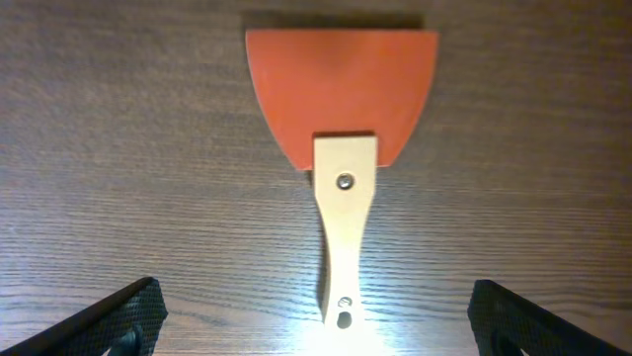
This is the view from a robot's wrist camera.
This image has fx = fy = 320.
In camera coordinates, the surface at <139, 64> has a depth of 16.6 centimeters.
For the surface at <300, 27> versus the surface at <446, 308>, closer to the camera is the surface at <300, 27>.
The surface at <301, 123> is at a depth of 17.3 centimeters.
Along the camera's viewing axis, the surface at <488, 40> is 18.8 centimeters out.
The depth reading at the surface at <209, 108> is 17.5 centimeters.
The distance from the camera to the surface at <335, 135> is 17.5 centimeters.
